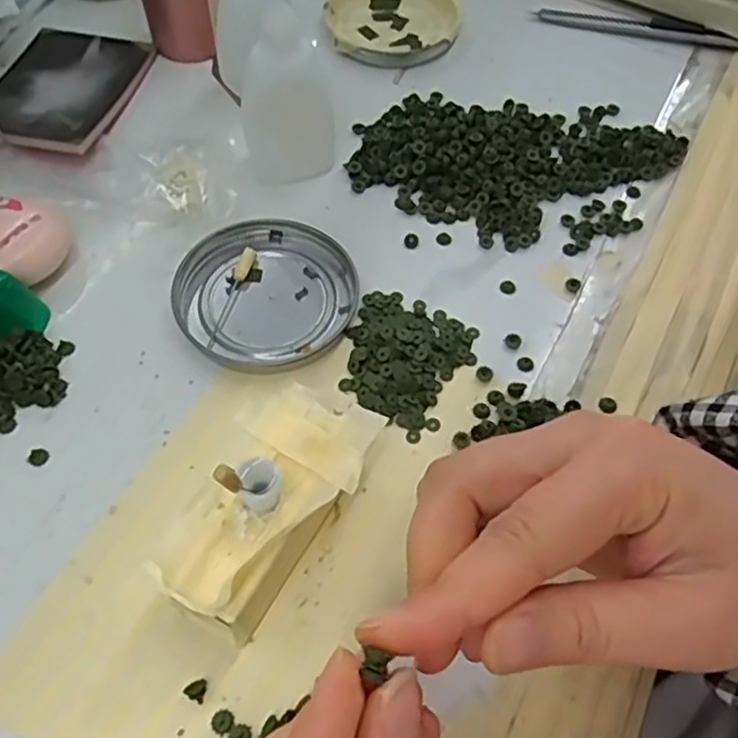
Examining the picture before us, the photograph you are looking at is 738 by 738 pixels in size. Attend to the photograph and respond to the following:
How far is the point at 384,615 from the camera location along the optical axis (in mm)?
163

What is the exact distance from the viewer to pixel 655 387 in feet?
0.981

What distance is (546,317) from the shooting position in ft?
1.052

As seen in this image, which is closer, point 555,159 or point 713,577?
point 713,577

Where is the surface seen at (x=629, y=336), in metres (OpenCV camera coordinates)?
(0.114, -0.014, 0.309)

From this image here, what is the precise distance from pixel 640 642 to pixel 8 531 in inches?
8.61

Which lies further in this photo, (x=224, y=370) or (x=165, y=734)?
(x=224, y=370)

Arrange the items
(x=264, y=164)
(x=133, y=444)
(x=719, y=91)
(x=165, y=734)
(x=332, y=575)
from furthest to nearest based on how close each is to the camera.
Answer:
(x=719, y=91) > (x=264, y=164) > (x=133, y=444) > (x=332, y=575) > (x=165, y=734)

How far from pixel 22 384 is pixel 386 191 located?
0.621 feet

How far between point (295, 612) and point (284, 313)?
0.130 m

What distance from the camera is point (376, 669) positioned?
157 mm

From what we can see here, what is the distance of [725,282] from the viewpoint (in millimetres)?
329

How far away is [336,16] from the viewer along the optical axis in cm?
43.7

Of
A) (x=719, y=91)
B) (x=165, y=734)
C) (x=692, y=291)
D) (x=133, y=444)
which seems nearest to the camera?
(x=165, y=734)

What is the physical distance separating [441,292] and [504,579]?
18.3 centimetres

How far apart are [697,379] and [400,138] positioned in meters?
0.189

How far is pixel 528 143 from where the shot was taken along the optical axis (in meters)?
0.368

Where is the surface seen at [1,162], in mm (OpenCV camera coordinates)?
(-180, -101, 353)

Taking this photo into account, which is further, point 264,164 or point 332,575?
point 264,164

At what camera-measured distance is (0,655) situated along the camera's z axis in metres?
0.241

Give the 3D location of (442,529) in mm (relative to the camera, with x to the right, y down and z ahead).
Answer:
(19, 41, 180)

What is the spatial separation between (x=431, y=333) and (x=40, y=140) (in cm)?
21.6

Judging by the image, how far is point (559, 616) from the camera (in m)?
0.170
